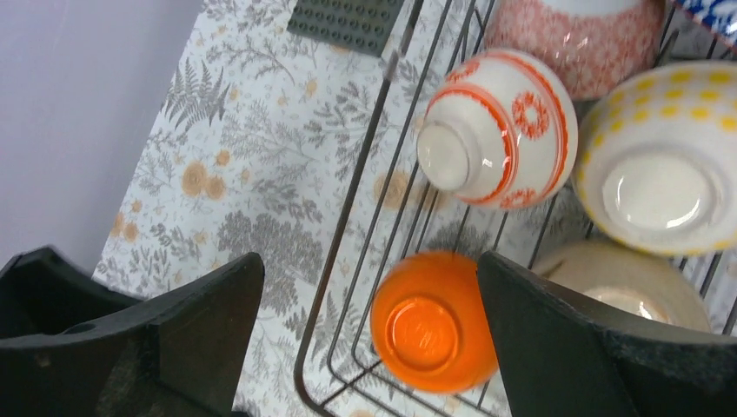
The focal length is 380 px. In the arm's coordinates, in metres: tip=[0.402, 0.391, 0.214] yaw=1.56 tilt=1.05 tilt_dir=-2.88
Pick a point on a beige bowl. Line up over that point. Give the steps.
Beige bowl: at (627, 278)
Where the gripper would land: (462, 256)
Error right in the image ≈ 0.106 m
Error up in the image ≈ -0.013 m
Image right, in the arm's axes = (cos(yaw), sin(yaw)) = (cos(1.56), sin(1.56)) = (0.011, 1.000)
Image up, in the arm's axes = (-sin(yaw), cos(yaw)) = (-1.000, 0.011)
Move = error right × image right + error up × image up = 0.106 × (0.011, 1.000) + (-0.013) × (-1.000, 0.011) = (0.014, 0.106) m
Target = tip + move = (0.402, 0.391) + (0.014, 0.106) = (0.416, 0.497) m
Distance to move = √(0.014² + 0.106²) = 0.107 m
Lined up already (within 0.02 m)? 0.107 ≥ 0.02, so no
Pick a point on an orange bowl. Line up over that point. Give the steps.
Orange bowl: at (431, 334)
Where the gripper would land: (462, 256)
Error right in the image ≈ -0.014 m
Error up in the image ≈ -0.055 m
Image right, in the arm's axes = (cos(yaw), sin(yaw)) = (cos(1.56), sin(1.56)) = (0.011, 1.000)
Image up, in the arm's axes = (-sin(yaw), cos(yaw)) = (-1.000, 0.011)
Move = error right × image right + error up × image up = -0.014 × (0.011, 1.000) + (-0.055) × (-1.000, 0.011) = (0.055, -0.015) m
Target = tip + move = (0.402, 0.391) + (0.055, -0.015) = (0.457, 0.376) m
Distance to move = √(0.055² + (-0.015)²) = 0.057 m
Lined up already (within 0.02 m)? 0.057 ≥ 0.02, so no
